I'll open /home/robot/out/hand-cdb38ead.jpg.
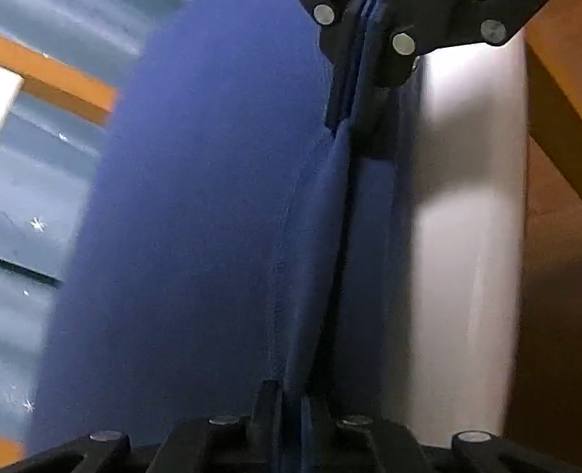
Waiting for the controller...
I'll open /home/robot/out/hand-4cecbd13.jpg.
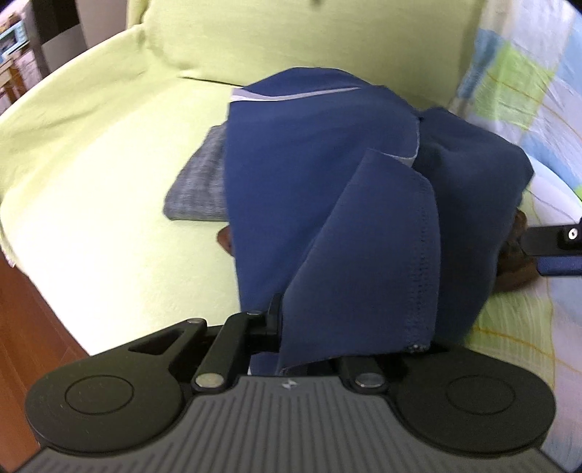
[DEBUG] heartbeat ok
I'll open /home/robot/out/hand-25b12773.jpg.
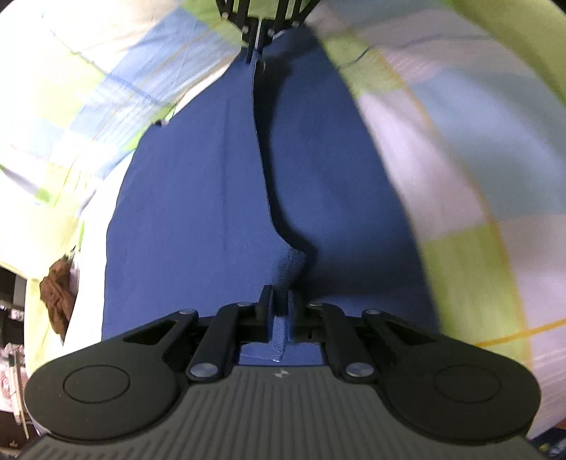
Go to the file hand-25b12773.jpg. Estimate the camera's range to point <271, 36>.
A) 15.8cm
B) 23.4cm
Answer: B)
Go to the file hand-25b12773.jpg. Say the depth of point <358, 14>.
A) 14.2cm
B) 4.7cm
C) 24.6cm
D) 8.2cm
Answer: C)
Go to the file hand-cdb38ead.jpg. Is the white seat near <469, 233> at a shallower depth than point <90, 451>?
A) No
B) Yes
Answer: A)
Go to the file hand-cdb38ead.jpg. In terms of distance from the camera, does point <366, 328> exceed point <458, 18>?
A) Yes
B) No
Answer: A)
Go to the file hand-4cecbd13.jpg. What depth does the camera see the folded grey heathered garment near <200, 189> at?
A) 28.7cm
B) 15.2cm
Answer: A)
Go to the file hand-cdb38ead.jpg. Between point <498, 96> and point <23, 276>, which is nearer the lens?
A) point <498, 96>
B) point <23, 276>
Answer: A)
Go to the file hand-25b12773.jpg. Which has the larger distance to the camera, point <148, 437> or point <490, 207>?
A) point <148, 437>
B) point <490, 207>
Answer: B)
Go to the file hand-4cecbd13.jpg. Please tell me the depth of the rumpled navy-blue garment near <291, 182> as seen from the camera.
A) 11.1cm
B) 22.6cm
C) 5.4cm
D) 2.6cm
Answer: B)
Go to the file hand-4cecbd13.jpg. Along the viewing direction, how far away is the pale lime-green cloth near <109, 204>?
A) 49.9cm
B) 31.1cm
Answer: B)
